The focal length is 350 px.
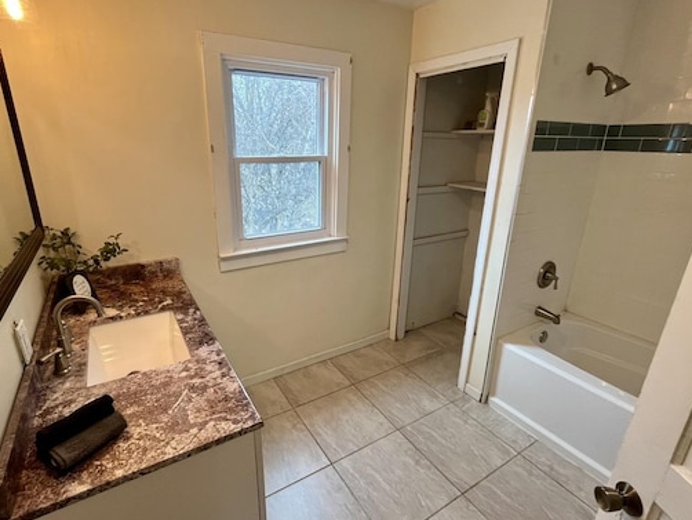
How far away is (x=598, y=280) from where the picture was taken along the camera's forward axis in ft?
7.52

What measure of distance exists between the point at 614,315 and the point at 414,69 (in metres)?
1.94

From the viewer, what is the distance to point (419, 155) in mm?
2462

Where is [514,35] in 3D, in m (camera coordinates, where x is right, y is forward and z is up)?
(0.78, 1.69, 1.05)

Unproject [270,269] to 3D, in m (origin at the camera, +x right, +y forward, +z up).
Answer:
(-0.47, 2.13, -0.06)

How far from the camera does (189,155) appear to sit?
169cm

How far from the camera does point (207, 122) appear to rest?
5.53 ft

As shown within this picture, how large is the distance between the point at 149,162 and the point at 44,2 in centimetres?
66

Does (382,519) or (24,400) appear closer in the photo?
(24,400)

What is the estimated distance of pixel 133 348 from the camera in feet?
4.72

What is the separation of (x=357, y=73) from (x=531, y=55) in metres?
0.89

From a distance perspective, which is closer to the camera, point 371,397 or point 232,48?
point 232,48

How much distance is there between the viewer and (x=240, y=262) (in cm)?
199

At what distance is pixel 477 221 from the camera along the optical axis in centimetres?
305

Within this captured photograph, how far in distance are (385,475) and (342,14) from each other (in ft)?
7.90

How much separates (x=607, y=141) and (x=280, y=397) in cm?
245

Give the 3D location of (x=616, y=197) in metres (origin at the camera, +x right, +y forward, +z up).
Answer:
(1.55, 2.14, 0.36)

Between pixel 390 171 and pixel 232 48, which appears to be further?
pixel 390 171

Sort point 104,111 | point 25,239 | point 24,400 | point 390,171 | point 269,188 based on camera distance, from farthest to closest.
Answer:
point 390,171, point 269,188, point 104,111, point 25,239, point 24,400

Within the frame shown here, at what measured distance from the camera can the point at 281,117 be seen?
196 centimetres

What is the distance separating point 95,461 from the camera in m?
0.77

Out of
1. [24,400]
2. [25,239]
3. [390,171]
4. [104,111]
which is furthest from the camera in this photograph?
[390,171]

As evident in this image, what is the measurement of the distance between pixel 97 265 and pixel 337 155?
55.3 inches
